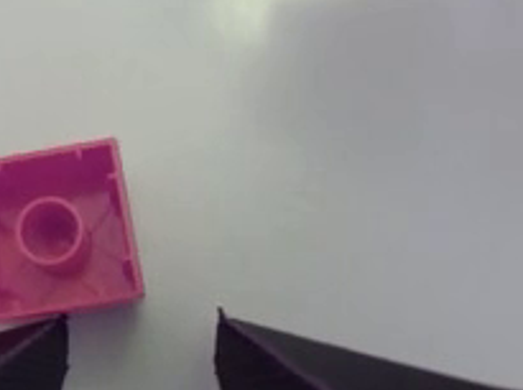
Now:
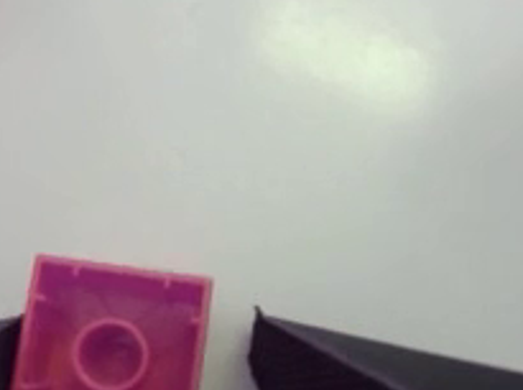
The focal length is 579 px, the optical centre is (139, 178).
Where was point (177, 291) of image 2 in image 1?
[93, 157]
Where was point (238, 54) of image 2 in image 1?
out of view
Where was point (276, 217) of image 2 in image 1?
[196, 114]
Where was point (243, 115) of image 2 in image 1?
[169, 27]
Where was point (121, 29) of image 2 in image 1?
out of view
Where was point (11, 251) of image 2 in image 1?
out of view
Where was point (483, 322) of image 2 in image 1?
[393, 218]
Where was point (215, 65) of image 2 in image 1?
out of view
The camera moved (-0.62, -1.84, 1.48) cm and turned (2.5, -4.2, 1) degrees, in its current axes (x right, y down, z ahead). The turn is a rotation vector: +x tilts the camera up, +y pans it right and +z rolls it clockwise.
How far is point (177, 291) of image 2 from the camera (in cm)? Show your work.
Same point in image 1: (93, 157)
Lens distortion: small
Corrected for the turn = (93, 157) rotated by (-2.5, 4.2, -1) degrees = (135, 183)
Disparity in y = 183 − 291 = -108 px
Pixels from centre = 183 − 178 = 5 px
Depth = (focal length × move down − pixels from centre × move ahead) ÷ disparity = (579 × (-1.84) − 5 × 1.48) ÷ (-108) = (-1065.36 − 7.4) ÷ (-108) = -1072.76 ÷ (-108) = 9.9 cm
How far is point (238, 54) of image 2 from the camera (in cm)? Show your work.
Same point in image 1: out of view, so can't triangulate
Depth ≈ 13.7 cm
